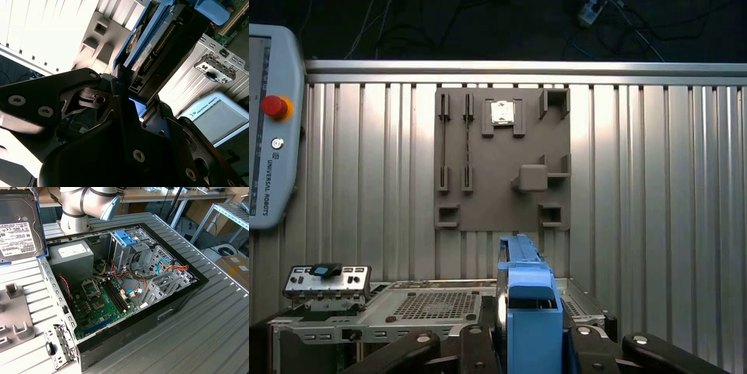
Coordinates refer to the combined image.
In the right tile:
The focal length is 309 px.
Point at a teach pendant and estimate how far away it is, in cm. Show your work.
Pixel: (272, 126)
Edges: (277, 26), (277, 224)
Size in pixels = 224 - 26 = 198 px
Physical size: about 29.1 cm
Depth = focal length * physical size / size in pixels = 309 * 29.1 / 198 = 45.4 cm
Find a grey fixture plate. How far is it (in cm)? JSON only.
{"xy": [502, 156], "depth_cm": 47.0}
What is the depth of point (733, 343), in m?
0.474
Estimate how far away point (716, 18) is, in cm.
135.6
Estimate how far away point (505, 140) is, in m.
0.470
